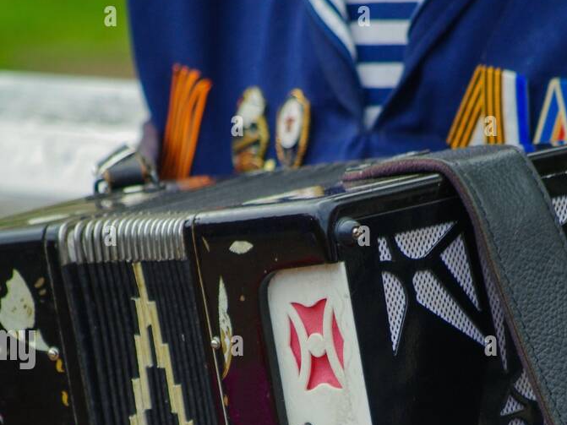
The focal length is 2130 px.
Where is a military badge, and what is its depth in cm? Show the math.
Pixel: (249, 132)
Edge pixels: (247, 172), (253, 85)
Apparent size = √((253 - 247)² + (172 - 85)²) = 87 px
True size ≈ 4.2 cm
Depth = focal length × true size / apparent size = 2130 × 4.2 / 87 = 102.8 cm
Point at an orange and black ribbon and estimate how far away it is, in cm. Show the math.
Pixel: (183, 122)
Edge pixels: (172, 178), (193, 68)
Apparent size = √((193 - 172)² + (178 - 68)²) = 112 px
True size ≈ 5.6 cm
Depth = focal length × true size / apparent size = 2130 × 5.6 / 112 = 106.5 cm
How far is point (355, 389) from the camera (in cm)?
78.0
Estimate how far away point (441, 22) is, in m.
0.91
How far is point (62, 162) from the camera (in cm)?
128.7
